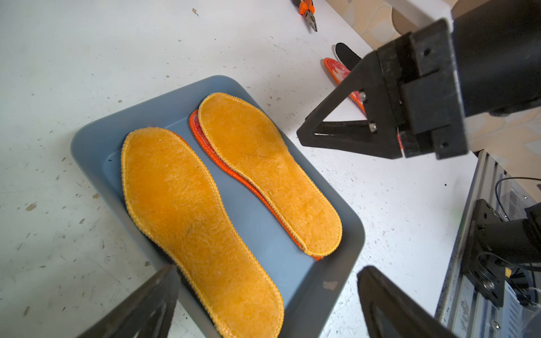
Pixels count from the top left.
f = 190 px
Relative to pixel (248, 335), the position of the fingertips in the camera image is higher.
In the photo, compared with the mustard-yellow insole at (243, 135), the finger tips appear lower.
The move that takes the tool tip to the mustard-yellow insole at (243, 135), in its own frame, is 3.4 cm to the left, 1.3 cm up and 17.1 cm forward.
